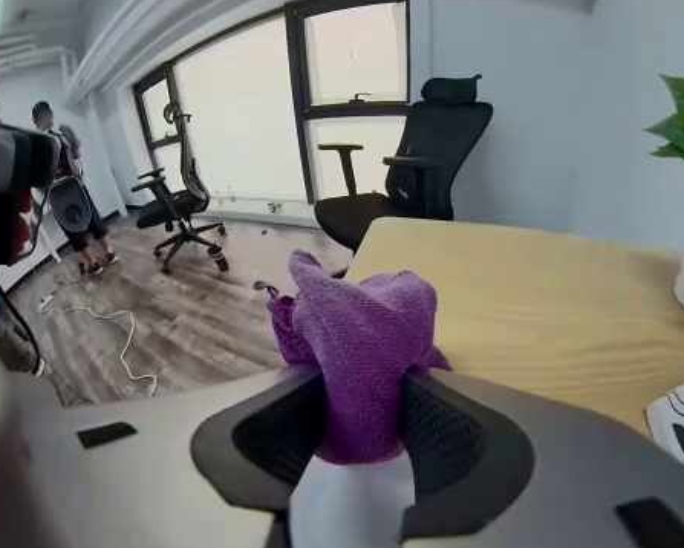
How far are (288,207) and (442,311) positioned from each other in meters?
2.112

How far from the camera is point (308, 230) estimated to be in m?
1.955

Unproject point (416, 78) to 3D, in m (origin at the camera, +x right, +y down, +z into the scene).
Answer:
(0.413, -1.129, 1.029)

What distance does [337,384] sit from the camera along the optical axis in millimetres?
86

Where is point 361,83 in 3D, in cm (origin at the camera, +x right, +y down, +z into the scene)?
(12.0, -142.6, 140.9)

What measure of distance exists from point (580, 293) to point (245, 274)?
164.9 cm

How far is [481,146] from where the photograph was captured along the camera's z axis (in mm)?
1127

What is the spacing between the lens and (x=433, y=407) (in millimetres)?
68

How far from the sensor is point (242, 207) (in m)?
2.234

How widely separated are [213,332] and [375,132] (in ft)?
5.717

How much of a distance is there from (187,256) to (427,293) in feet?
7.127

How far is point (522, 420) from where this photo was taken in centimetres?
4.5

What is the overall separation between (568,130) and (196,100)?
330.8 cm

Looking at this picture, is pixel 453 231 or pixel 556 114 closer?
pixel 453 231

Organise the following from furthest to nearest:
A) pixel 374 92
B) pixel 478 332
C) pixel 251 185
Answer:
pixel 251 185, pixel 374 92, pixel 478 332

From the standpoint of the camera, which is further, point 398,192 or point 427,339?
point 398,192

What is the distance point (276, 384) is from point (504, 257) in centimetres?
27.2

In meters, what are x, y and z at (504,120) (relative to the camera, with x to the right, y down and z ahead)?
(0.927, -0.887, 0.978)

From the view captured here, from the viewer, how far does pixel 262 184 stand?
2230mm

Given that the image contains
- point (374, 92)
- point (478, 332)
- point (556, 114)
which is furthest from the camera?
point (374, 92)

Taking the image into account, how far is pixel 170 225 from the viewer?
1.782 metres

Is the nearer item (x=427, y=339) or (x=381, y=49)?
(x=427, y=339)

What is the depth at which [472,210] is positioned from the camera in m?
1.402
